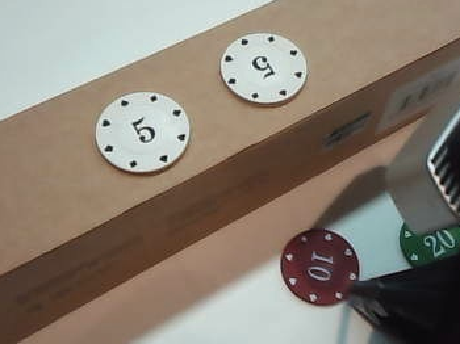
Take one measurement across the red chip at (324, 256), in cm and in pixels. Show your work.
Actual size ≈ 3.7 cm
Opposite edges: (300, 297), (338, 235)
Size in the image = √((338 - 300)² + (297 - 235)²) = 73 px
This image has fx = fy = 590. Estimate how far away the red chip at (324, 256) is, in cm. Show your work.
Depth = focal length · actual size / size in the image = 590 · 3.7 / 73 = 29.9 cm
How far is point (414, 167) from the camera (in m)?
0.178
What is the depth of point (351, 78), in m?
0.265
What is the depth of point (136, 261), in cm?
27.3
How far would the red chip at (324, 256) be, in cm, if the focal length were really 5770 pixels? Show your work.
Depth = focal length · actual size / size in the image = 5770 · 3.7 / 73 = 292.5 cm
